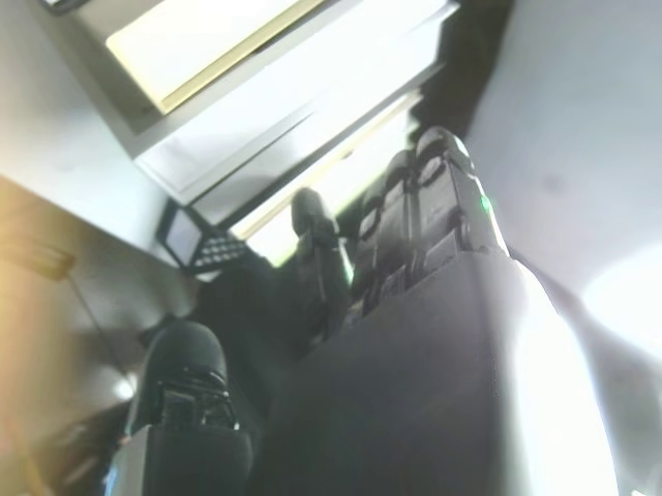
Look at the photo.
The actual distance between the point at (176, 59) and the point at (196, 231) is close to three hundred forty-four millimetres.
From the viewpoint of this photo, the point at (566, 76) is two hundred sixty-two millimetres away.
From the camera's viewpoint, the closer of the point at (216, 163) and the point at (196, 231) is the point at (216, 163).
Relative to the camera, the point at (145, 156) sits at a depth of one hundred seventeen millimetres.
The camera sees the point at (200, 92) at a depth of one hundred twenty-two millimetres.
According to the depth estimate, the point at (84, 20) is ninety-four millimetres from the camera.
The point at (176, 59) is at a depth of one hundred eleven millimetres.
